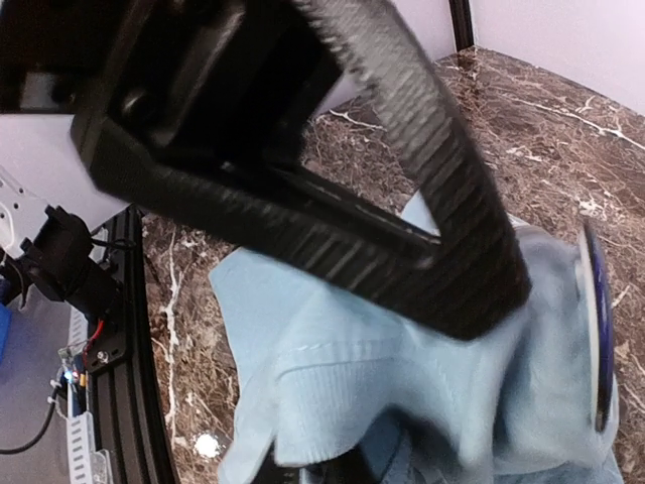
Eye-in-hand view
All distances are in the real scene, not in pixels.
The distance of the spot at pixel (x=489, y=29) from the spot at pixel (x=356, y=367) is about 71.0 centimetres.
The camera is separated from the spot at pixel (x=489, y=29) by 52.0 centimetres.
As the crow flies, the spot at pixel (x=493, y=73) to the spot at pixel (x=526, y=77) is 5.8 centimetres.
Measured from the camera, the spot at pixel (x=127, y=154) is 5.5 centimetres away.
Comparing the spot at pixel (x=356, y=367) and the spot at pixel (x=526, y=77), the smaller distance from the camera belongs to the spot at pixel (x=356, y=367).
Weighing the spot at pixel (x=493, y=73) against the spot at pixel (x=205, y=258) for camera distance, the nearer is the spot at pixel (x=205, y=258).
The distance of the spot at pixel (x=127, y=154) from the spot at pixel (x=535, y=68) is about 64.1 centimetres.
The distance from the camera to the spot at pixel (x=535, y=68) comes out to 45.4 centimetres.
